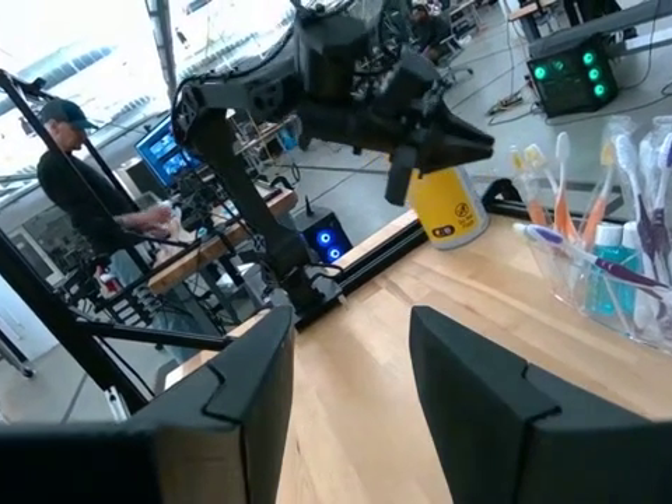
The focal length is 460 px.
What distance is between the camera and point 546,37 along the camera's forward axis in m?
3.362

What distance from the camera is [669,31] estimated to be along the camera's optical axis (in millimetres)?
2973

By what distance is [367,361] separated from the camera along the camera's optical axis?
2.103 feet

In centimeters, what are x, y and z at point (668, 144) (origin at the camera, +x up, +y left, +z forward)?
(9.0, -28.0, 39.3)

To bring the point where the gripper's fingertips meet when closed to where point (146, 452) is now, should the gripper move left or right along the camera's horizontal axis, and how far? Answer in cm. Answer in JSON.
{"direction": "left", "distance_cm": 2.0}

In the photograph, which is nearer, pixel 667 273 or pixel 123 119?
pixel 667 273

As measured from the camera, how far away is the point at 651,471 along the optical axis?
0.043 meters

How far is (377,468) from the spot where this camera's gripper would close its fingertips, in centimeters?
41.9

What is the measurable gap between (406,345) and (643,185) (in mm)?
335

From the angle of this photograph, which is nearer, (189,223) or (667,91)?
(189,223)

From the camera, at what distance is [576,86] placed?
3.266m

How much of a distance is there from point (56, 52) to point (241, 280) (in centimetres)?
318.9

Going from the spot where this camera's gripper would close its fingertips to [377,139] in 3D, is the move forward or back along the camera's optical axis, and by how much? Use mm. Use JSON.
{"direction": "forward", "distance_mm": 384}

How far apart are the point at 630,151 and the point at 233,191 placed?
0.546 metres

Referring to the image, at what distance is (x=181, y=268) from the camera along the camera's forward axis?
1.969 meters

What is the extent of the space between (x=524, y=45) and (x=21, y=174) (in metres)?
4.907

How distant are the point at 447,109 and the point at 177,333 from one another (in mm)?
577

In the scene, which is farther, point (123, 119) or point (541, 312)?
point (123, 119)

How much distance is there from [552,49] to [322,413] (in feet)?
11.554

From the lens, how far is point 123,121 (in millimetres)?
4798

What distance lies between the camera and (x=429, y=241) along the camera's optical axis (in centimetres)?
87.4

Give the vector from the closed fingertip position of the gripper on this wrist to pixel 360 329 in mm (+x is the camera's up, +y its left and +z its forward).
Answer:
(-106, -33, 617)

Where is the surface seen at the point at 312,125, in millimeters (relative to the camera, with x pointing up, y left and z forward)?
(143, 27, 509)

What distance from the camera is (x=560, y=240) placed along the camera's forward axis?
1.348 feet

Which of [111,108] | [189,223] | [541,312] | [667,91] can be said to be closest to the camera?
[541,312]

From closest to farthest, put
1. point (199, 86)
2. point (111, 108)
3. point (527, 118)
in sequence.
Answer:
point (199, 86) → point (527, 118) → point (111, 108)

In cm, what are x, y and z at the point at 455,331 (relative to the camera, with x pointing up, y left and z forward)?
(-1.6, -2.3, 9.1)
